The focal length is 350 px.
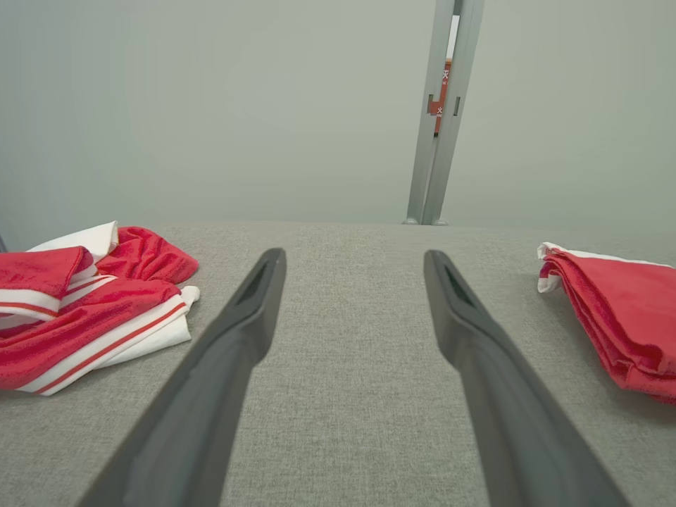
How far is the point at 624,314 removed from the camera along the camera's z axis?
0.232 m

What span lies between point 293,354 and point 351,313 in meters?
0.062

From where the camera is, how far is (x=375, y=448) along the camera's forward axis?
0.651 ft

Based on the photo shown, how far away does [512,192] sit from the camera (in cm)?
73.2

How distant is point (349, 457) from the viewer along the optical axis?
0.194m

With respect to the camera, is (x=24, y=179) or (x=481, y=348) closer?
(x=481, y=348)

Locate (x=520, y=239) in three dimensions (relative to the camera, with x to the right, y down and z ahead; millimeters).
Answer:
(229, -17, 427)

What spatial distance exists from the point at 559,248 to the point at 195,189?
0.665 metres

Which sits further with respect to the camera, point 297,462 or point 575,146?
point 575,146

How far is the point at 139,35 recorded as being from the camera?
1.883 feet

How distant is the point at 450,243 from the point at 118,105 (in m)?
0.653

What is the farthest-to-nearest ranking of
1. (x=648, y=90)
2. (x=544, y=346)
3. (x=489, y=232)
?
(x=648, y=90) → (x=489, y=232) → (x=544, y=346)

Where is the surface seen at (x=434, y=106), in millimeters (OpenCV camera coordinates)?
(185, -281, 644)

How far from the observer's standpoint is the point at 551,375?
0.241m

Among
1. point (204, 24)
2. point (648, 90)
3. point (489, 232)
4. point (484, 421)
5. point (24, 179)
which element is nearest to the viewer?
point (484, 421)

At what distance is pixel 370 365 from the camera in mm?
244

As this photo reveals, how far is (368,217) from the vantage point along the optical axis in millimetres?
758

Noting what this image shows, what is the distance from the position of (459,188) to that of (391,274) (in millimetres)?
470

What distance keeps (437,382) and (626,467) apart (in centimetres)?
11.4

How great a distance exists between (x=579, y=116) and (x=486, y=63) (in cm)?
22.2

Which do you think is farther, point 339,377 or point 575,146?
point 575,146

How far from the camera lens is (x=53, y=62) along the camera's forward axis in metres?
0.592

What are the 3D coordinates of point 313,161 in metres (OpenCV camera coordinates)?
(-0.051, -0.188, 0.694)
